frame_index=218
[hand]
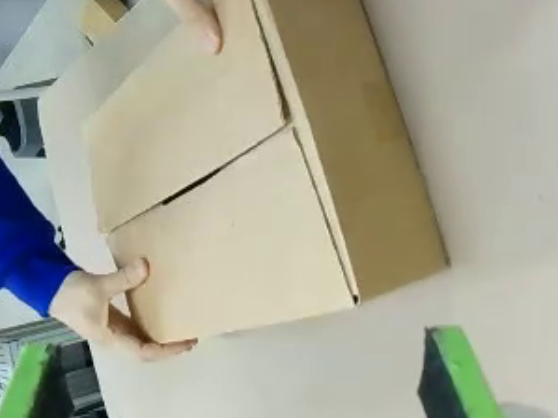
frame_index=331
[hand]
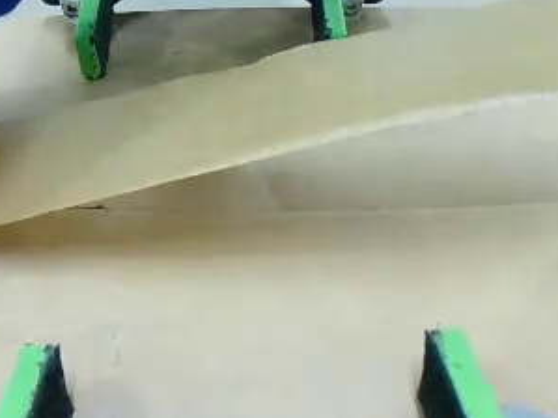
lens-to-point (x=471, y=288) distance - 6.8 inches
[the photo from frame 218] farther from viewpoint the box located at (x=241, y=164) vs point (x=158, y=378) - point (x=158, y=378)
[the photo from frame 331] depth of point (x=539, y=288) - 6.8 inches
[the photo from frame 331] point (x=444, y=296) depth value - 6.7 inches
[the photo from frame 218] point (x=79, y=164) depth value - 39.1 inches
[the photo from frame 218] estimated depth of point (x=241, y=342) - 28.7 inches
